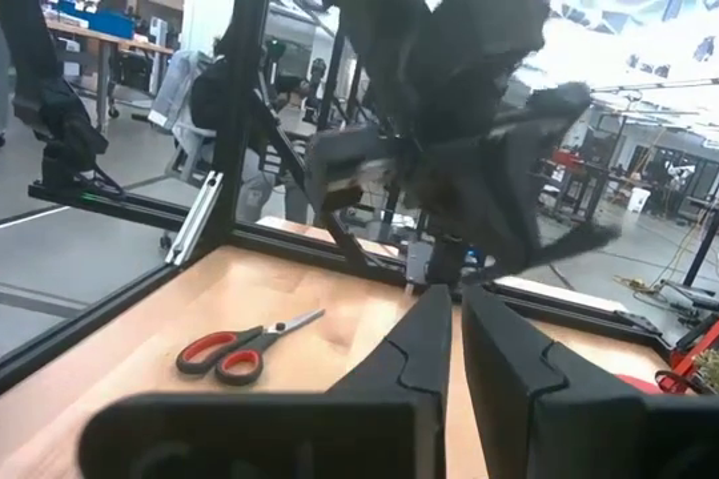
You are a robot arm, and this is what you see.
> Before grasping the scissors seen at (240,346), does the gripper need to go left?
Yep
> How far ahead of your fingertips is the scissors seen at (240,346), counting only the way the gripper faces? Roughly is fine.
25 cm
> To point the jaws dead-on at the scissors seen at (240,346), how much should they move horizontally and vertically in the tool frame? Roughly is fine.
Left 18 cm; down 19 cm
